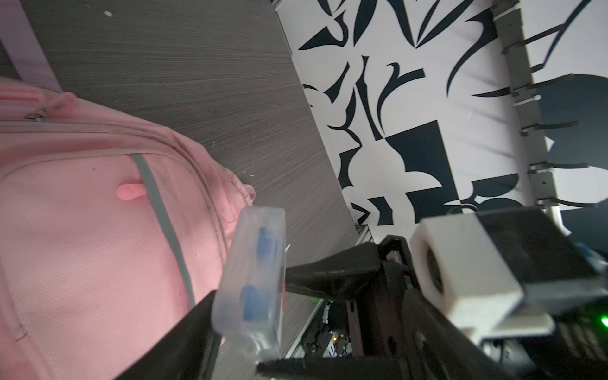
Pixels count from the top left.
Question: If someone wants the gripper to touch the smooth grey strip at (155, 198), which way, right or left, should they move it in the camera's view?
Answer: left

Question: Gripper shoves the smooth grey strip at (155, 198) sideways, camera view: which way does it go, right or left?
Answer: left

